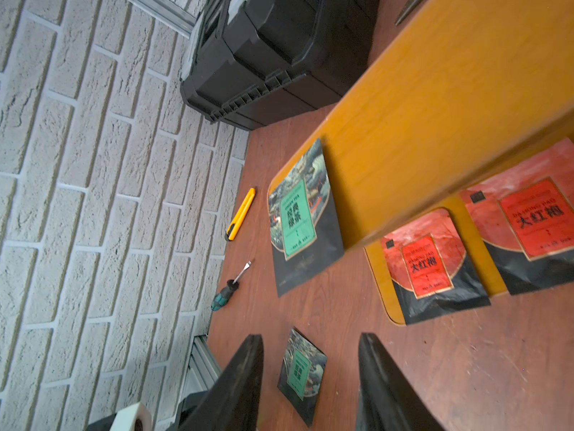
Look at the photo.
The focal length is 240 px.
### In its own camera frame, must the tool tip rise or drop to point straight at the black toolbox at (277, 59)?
Up.

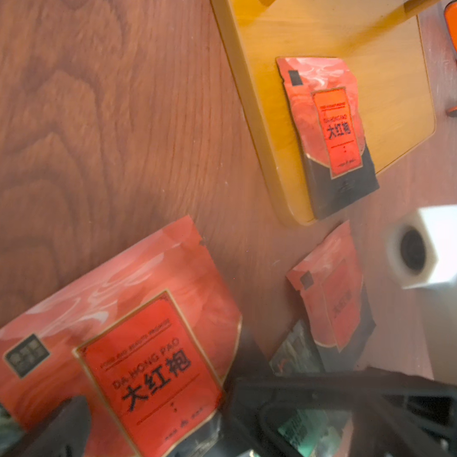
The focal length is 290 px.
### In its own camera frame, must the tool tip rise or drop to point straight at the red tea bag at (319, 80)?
Up.

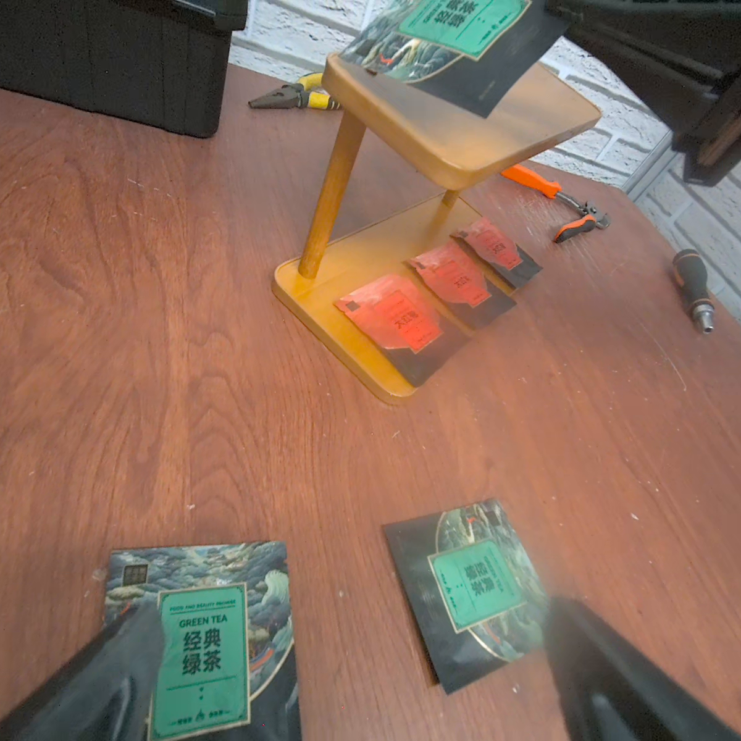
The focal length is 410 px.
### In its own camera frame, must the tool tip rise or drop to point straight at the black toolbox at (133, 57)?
Up.

